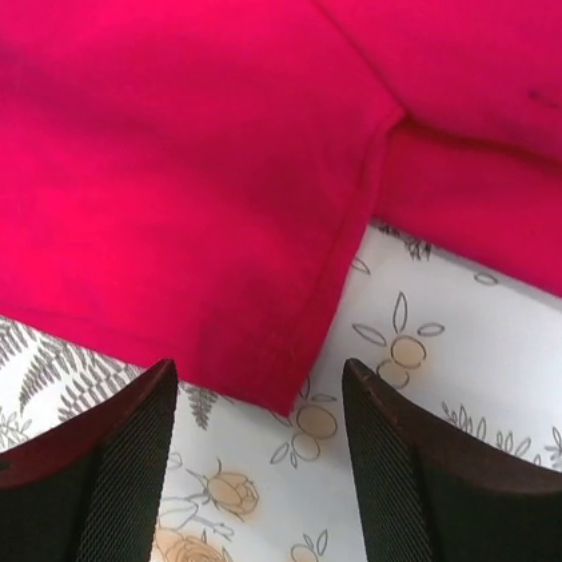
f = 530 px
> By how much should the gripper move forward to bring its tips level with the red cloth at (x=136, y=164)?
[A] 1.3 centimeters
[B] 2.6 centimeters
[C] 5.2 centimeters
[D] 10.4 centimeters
[C] 5.2 centimeters
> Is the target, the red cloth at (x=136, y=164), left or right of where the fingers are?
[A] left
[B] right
[A] left
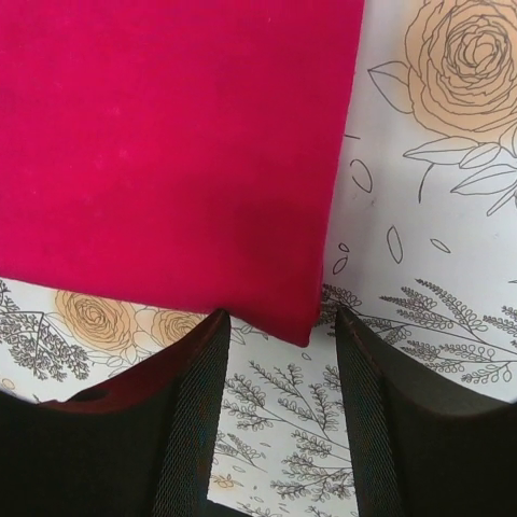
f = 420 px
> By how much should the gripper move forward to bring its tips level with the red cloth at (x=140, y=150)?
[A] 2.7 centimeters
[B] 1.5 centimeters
[A] 2.7 centimeters
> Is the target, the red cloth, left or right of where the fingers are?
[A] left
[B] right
[A] left
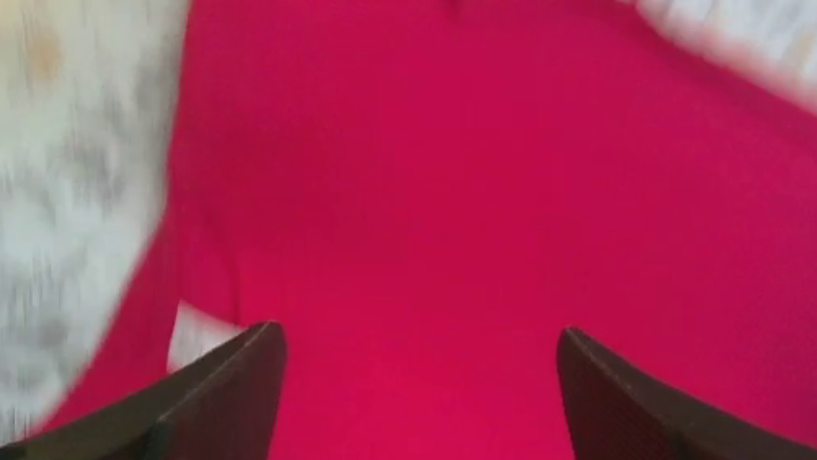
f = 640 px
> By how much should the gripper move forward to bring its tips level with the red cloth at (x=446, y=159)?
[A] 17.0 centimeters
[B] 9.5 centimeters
[A] 17.0 centimeters
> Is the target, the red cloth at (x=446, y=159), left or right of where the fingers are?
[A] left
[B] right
[B] right
